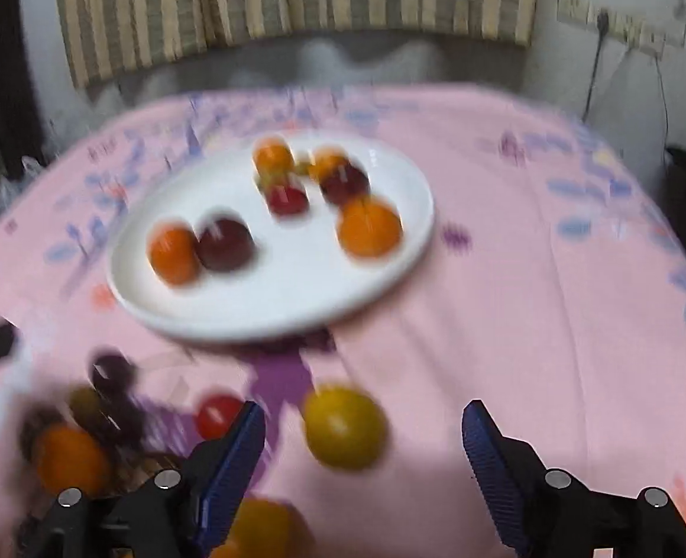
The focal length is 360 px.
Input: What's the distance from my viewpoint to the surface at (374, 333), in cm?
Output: around 20.4 centimeters
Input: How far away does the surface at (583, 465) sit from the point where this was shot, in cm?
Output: around 13.6 centimeters
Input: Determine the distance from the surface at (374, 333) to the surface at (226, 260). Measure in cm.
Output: around 11.3 centimeters
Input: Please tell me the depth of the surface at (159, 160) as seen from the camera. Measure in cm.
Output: around 43.2 centimeters
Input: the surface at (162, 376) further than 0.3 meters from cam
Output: no
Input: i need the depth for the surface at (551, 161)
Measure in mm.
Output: around 357 millimeters
